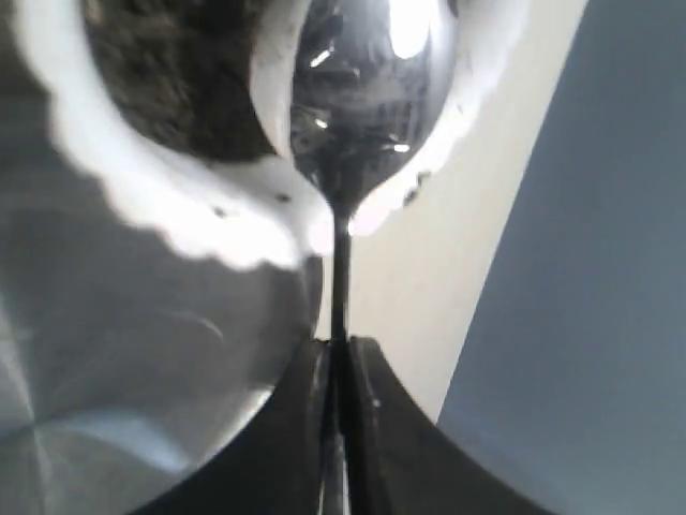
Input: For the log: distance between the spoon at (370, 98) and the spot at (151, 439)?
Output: about 8.3 in
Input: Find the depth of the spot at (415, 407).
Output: about 3.4 in
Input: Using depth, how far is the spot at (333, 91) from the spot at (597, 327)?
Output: about 18.6 in
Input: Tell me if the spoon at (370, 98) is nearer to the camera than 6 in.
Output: yep
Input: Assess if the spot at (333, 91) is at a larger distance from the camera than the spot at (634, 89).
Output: nope
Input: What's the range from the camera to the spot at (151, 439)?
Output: about 9.6 in
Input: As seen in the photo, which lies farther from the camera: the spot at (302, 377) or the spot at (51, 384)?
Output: the spot at (51, 384)
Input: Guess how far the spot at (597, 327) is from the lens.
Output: about 19.2 in
